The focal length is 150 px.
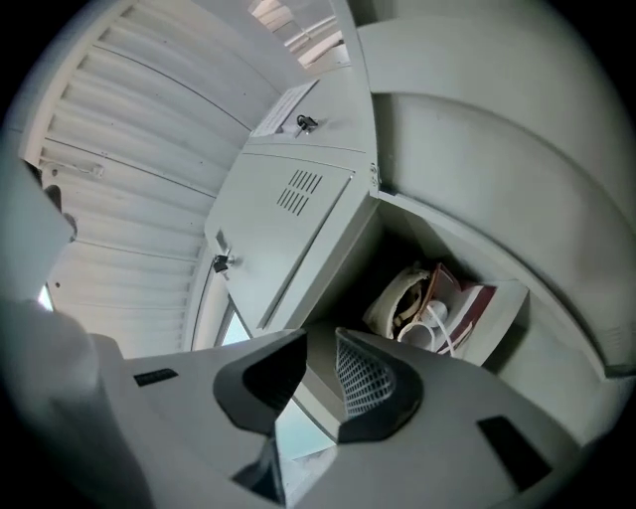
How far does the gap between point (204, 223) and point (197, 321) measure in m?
1.189

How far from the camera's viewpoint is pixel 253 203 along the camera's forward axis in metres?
0.267

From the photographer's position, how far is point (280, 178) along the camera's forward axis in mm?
238

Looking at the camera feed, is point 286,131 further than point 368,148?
Yes

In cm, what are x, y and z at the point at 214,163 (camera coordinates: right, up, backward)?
(-93.4, 81.6, -104.9)

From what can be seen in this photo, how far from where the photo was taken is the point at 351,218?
0.530 ft

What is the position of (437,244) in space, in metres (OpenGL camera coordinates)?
(0.189, 0.018, -0.204)

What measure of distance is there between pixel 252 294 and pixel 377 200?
223 mm

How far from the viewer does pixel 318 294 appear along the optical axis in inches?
7.46

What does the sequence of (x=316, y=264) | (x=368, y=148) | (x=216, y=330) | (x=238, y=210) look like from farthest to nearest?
(x=216, y=330), (x=238, y=210), (x=316, y=264), (x=368, y=148)

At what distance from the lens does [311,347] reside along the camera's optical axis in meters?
0.218

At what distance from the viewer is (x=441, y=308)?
0.257 meters

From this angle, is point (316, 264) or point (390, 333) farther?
point (390, 333)

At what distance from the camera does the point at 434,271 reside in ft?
0.697

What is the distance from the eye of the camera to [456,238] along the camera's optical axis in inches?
6.15

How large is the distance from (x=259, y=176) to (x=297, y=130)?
119 millimetres

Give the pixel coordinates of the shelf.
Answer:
[505,303]

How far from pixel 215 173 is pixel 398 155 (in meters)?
1.567
